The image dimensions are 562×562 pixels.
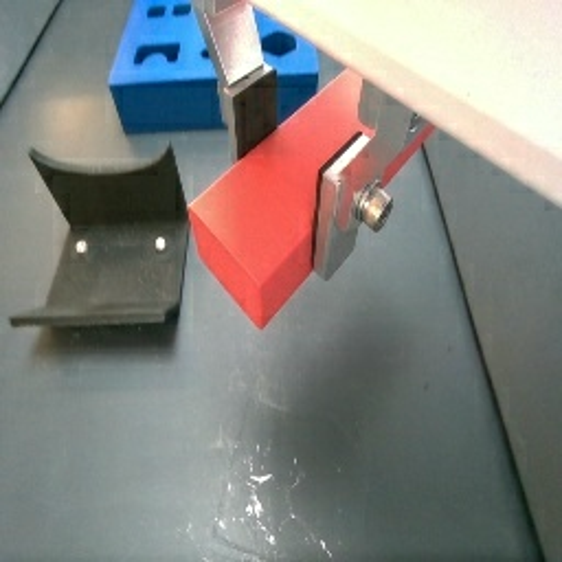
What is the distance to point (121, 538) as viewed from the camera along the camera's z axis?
0.226 m

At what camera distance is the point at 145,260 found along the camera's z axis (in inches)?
12.47

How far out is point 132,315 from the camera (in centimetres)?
25.7

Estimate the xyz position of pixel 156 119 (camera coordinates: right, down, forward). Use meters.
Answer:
(-0.137, -0.141, 0.396)

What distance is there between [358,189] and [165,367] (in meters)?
0.217

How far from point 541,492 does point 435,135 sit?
262 mm

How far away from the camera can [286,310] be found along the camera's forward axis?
297mm

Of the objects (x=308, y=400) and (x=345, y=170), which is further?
(x=308, y=400)

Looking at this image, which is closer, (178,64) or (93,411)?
(93,411)

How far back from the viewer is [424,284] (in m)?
0.304

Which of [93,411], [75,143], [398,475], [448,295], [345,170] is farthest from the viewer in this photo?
[75,143]

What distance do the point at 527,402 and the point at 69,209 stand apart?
0.397 meters

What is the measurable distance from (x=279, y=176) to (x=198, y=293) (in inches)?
7.58

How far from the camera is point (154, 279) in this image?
0.307m

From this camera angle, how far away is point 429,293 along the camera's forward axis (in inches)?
11.83

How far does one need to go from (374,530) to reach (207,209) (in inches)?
7.71

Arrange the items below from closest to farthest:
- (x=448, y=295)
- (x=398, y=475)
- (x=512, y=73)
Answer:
1. (x=512, y=73)
2. (x=398, y=475)
3. (x=448, y=295)

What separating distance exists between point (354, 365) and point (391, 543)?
0.310 feet

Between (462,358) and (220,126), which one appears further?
(220,126)

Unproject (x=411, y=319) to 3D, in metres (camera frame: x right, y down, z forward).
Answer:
(0.116, 0.024, 0.289)

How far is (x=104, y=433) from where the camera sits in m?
0.257

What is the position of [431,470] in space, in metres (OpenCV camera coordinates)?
(0.110, 0.100, 0.239)

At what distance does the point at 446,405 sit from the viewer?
258 mm
